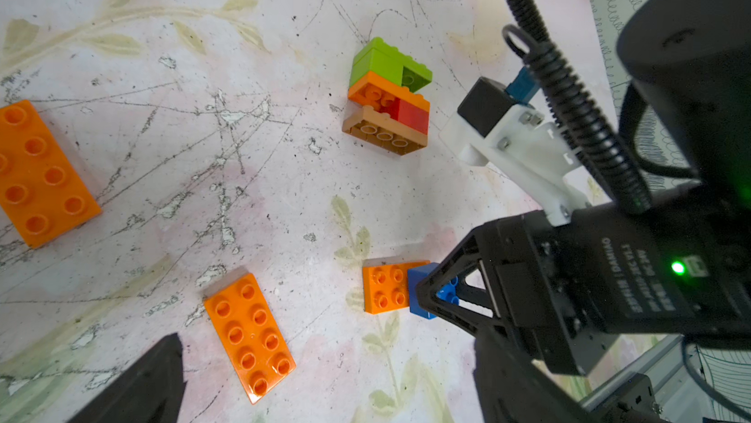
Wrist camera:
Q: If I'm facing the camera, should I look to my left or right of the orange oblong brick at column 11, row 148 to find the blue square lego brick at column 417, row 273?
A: Left
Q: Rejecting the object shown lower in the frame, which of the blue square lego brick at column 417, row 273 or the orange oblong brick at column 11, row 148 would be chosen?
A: The orange oblong brick
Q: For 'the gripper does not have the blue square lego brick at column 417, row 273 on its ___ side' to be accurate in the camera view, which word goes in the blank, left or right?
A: Left
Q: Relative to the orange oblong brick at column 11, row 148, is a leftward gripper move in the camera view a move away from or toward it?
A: Toward
